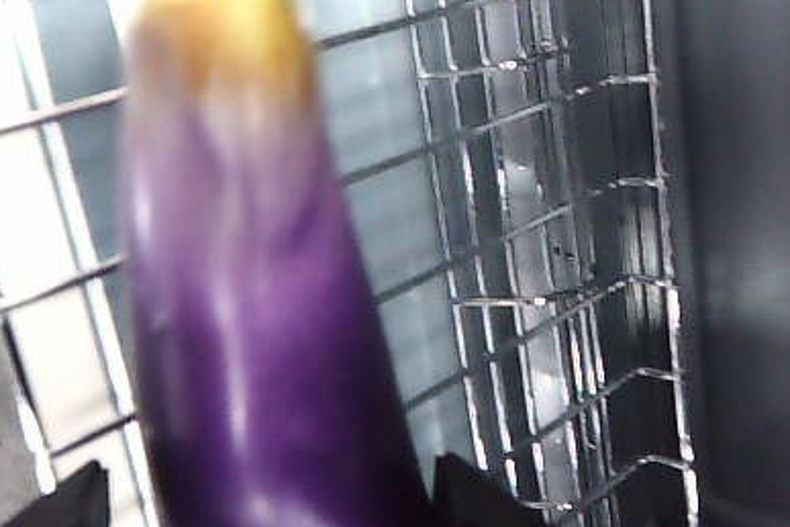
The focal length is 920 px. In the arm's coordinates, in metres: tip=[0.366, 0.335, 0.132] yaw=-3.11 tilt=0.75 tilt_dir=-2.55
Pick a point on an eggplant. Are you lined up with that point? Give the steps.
Eggplant: at (274, 393)
Going straight down, the gripper lands at: (276, 488)
Error right in the image ≈ -0.008 m
Error up in the image ≈ 0.014 m
Image right, in the arm's axes = (cos(yaw), sin(yaw)) = (cos(-3.11), sin(-3.11)) = (-1.000, -0.032)
Image up, in the arm's axes = (-sin(yaw), cos(yaw)) = (0.032, -1.000)
Move = error right × image right + error up × image up = -0.008 × (-1.000, -0.032) + 0.014 × (0.032, -1.000) = (0.008, -0.014) m
Target = tip + move = (0.366, 0.335) + (0.008, -0.014) = (0.374, 0.321) m
Length of the move = √(0.008² + (-0.014)²) = 0.016 m
Lined up (within 0.02 m)? 0.016 < 0.02, so yes
